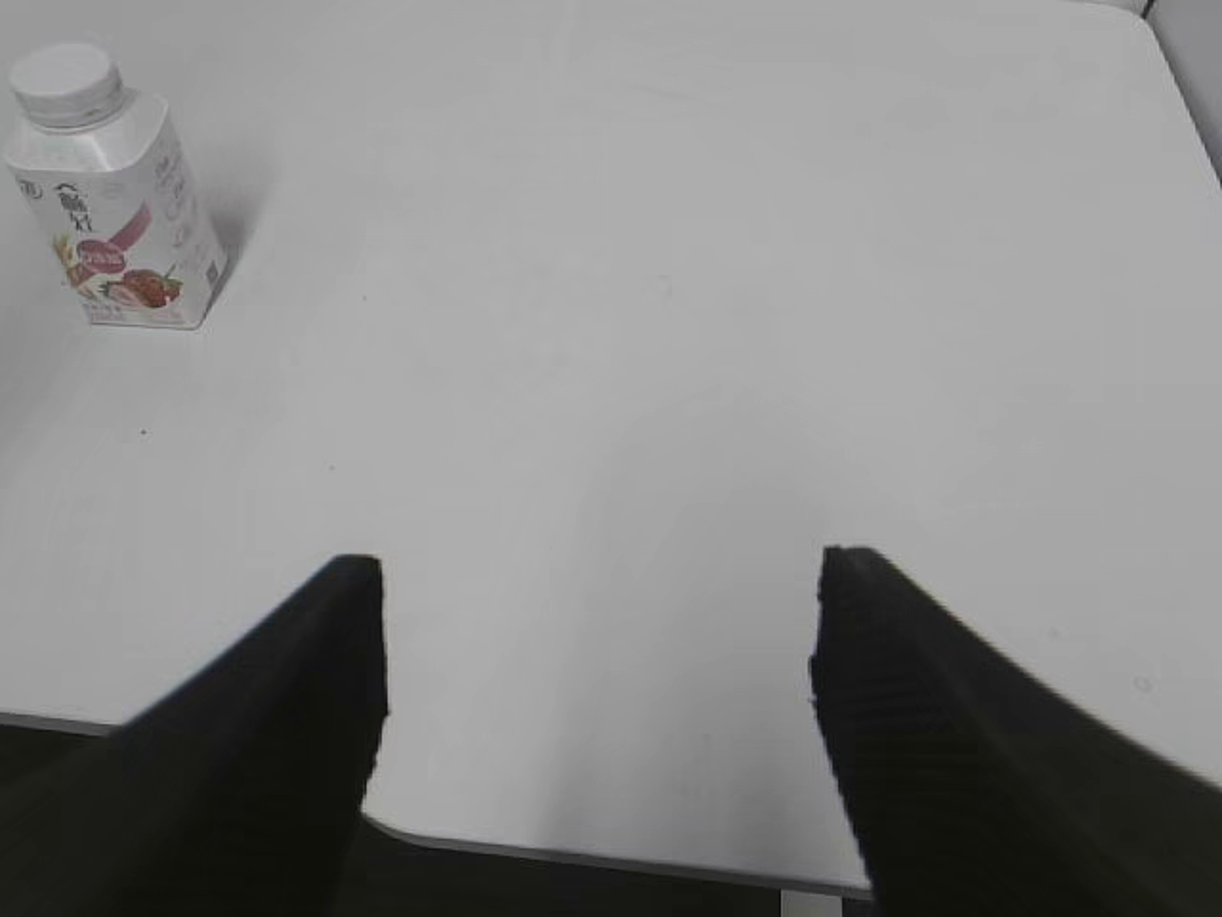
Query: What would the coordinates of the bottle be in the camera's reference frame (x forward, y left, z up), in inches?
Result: (14.9, 8.2, 4.2)
